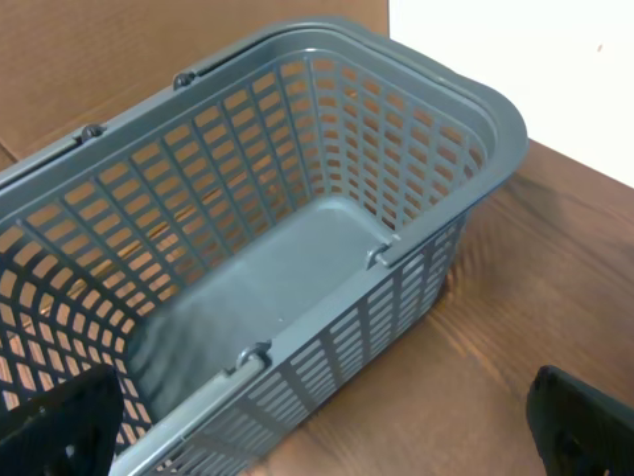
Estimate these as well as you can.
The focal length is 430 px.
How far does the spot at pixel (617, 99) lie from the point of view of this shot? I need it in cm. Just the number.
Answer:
53.4
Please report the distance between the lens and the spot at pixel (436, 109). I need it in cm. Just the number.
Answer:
37.1
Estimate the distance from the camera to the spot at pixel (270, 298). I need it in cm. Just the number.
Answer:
56.1
